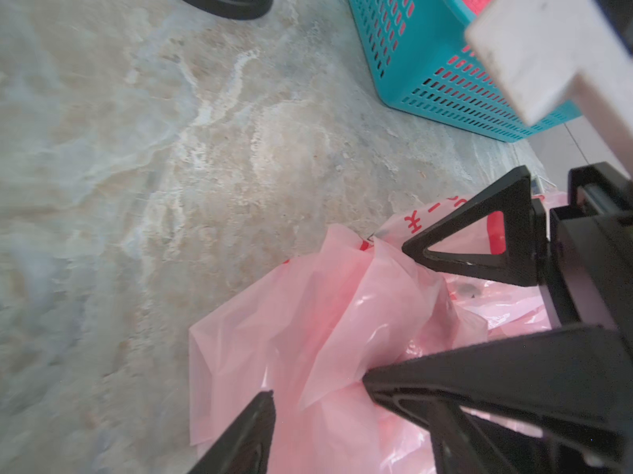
Input: Say whether I should move up or down, in my camera's view, to point at the teal basket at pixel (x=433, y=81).
Output: Direction: up.
Input: teleop check: sideways distance from claw to the teal basket? Roughly is fine.
Output: Probably 7cm to the right.
Input: What is the remaining forward travel for the fingers to reach the teal basket? Roughly is fine.
Output: 21cm.
